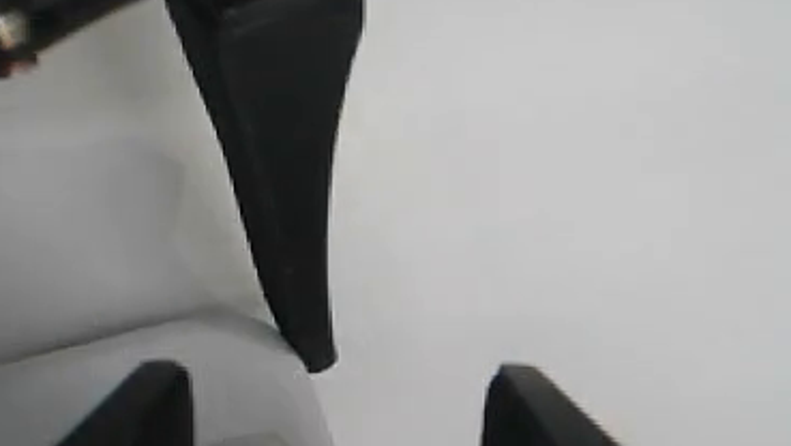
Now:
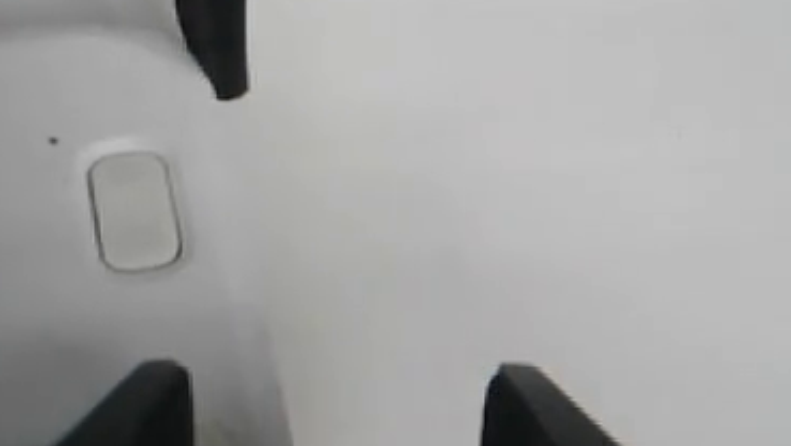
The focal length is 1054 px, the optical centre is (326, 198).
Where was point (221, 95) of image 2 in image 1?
[312, 368]
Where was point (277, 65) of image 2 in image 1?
[354, 312]
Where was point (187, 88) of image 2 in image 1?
[281, 368]
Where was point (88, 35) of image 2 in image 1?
[189, 329]
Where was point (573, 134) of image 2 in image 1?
[639, 344]
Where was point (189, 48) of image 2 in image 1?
[279, 326]
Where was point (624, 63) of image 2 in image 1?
[678, 267]
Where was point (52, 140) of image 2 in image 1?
hidden
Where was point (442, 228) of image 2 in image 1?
out of view
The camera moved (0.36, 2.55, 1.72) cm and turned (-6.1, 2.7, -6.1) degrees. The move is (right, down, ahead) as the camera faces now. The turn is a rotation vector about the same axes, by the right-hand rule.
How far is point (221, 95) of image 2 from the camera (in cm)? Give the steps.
Match in image 1: (312, 368)
Lens distortion: small
With the camera's turn undone = (312, 368) rotated by (6.1, -2.7, 6.1) degrees = (251, 250)
Shift in y = 250 - 95 = 155 px
Pixels from centre = 250 - 198 = 52 px
Depth = (focal length * move down - pixels from centre * move ahead) / shift = (1054 * 2.55 - 52 * 1.72) / 155 = (2687.7 - 89.44) / 155 = 2598.26 / 155 = 16.8 cm
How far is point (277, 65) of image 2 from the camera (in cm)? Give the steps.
Match in image 1: (354, 312)
Lens distortion: small
With the camera's turn undone = (354, 312) rotated by (6.1, -2.7, 6.1) degrees = (298, 199)
Shift in y = 199 - 65 = 134 px
Pixels from centre = 199 - 198 = 1 px
Depth = (focal length * move down - pixels from centre * move ahead) / shift = (1054 * 2.55 - 1 * 1.72) / 134 = (2687.7 - 1.72) / 134 = 2685.98 / 134 = 20.0 cm
